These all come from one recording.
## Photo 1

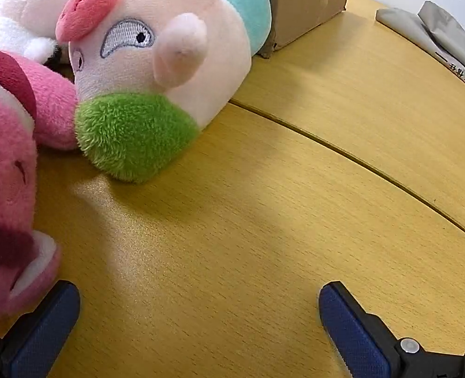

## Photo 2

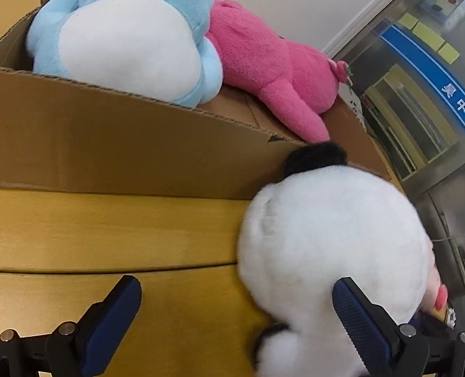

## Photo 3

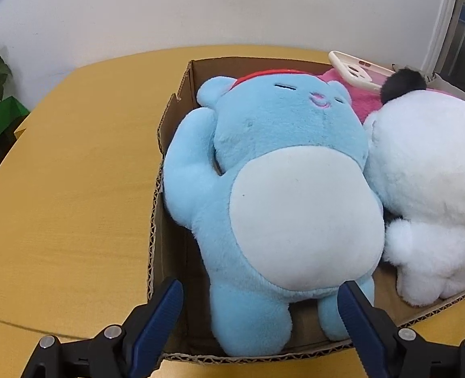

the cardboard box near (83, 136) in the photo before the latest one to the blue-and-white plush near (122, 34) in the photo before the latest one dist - 2.6 inches
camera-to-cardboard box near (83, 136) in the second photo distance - 4.1 inches
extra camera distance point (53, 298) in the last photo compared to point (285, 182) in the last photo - 1.6 inches
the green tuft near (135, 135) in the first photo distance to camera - 4.7 inches
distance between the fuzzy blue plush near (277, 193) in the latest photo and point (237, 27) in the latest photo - 26.6 inches
